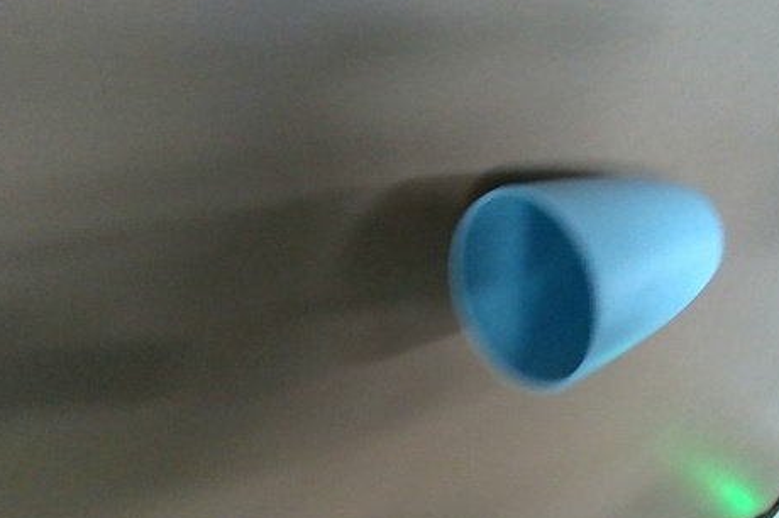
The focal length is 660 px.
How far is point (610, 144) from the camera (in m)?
0.303
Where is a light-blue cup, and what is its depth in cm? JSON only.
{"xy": [624, 270], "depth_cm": 23.8}
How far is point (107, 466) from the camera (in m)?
0.230
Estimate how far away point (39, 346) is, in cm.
19.5
